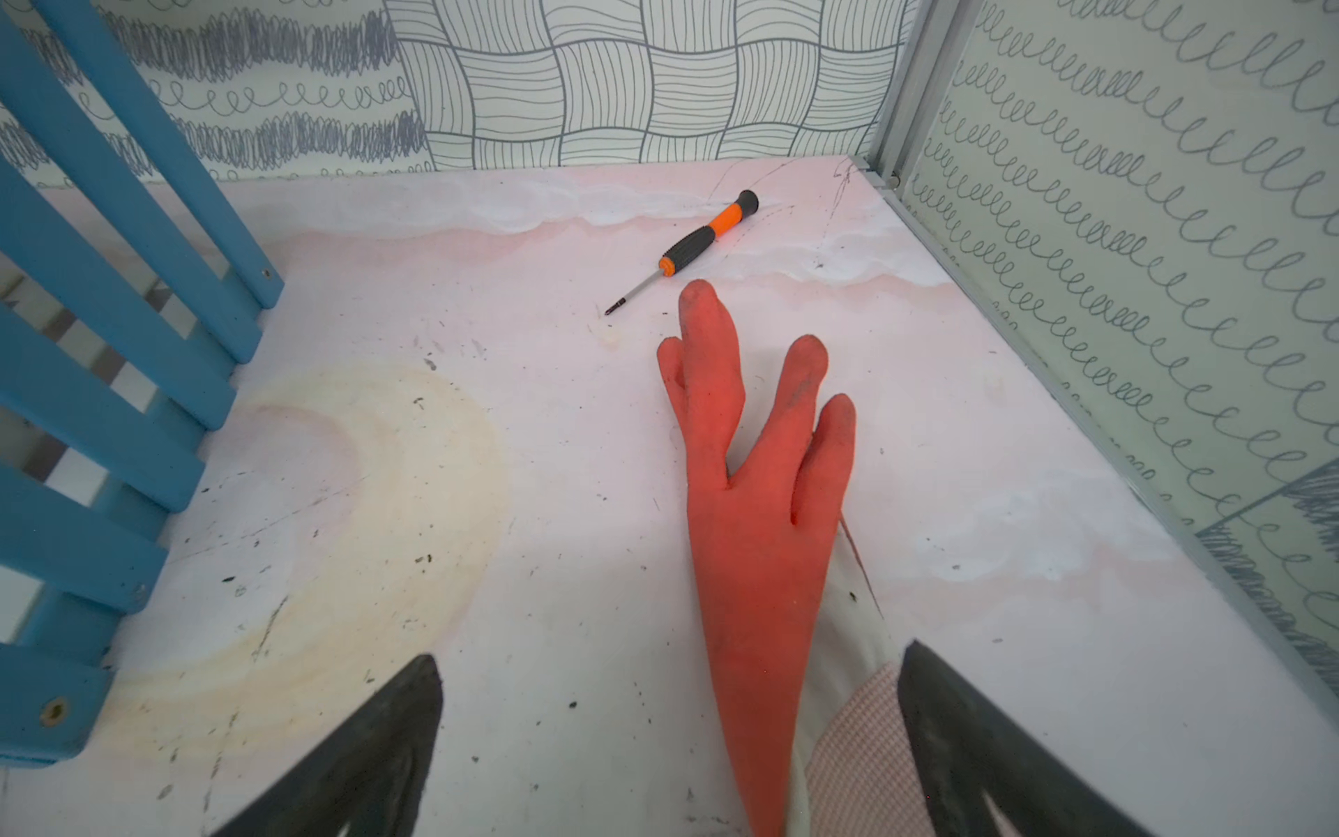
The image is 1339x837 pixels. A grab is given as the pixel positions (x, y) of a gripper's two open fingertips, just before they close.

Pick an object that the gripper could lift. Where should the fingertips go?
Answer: [[686, 223], [738, 260]]

